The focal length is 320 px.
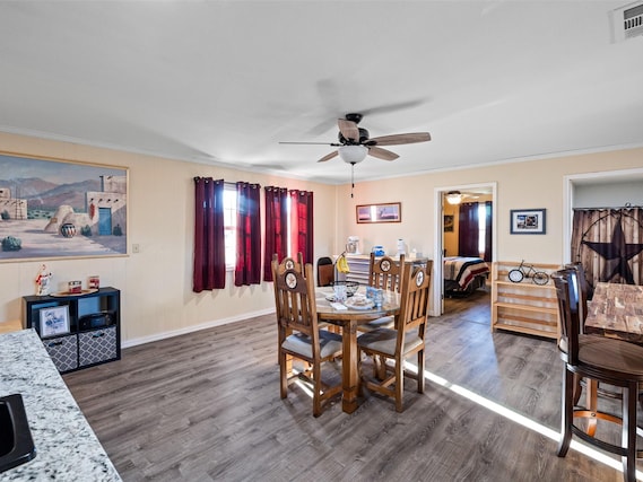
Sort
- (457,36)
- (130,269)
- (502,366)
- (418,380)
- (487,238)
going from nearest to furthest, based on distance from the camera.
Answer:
(457,36), (418,380), (502,366), (130,269), (487,238)

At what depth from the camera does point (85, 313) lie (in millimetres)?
3565

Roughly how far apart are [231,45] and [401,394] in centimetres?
262

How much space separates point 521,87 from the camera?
7.46 feet

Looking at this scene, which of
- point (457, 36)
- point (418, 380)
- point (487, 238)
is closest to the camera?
point (457, 36)

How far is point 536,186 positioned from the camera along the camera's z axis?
426 cm

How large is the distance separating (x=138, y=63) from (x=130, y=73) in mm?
174

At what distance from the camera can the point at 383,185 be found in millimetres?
5861

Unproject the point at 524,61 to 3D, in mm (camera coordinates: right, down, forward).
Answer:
(1235, -1090, 1943)

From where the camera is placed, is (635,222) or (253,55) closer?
(253,55)

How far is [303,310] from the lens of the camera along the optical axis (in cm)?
251

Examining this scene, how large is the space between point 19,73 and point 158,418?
2.56 m

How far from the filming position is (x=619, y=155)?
12.1 feet

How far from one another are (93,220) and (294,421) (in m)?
3.09

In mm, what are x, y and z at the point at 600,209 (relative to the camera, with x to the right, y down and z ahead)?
(3484, -394, 3982)

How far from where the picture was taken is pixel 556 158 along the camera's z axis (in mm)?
4090

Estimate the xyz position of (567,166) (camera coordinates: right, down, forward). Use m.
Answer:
(3.10, -0.94, 4.02)

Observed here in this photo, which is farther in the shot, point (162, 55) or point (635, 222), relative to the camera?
point (635, 222)

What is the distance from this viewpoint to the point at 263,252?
17.0ft

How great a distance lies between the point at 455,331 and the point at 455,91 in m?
3.23

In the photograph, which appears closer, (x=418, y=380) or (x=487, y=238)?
(x=418, y=380)

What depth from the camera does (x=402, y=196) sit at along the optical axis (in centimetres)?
560

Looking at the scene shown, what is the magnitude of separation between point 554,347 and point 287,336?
329 cm
